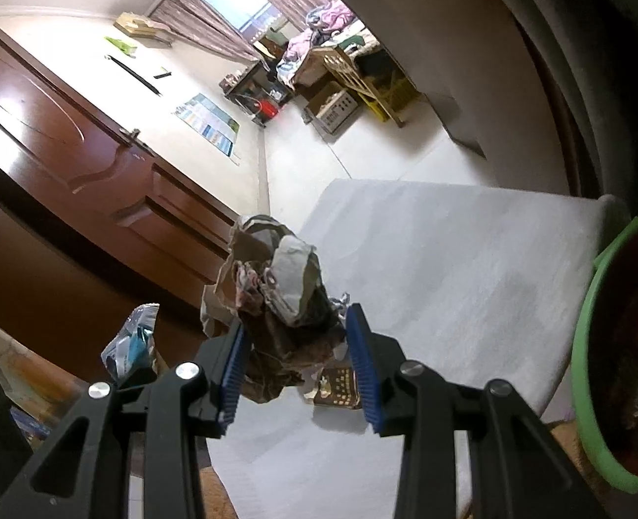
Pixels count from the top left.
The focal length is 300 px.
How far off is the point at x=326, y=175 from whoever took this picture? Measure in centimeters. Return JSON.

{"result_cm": 170.1}

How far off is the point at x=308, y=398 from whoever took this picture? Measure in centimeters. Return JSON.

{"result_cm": 36.6}

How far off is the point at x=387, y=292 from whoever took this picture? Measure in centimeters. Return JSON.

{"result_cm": 37.7}

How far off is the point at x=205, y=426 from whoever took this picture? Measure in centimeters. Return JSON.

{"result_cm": 6.5}

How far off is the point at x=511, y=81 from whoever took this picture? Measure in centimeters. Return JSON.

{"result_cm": 25.4}

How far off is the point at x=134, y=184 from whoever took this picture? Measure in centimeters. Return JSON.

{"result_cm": 82.7}

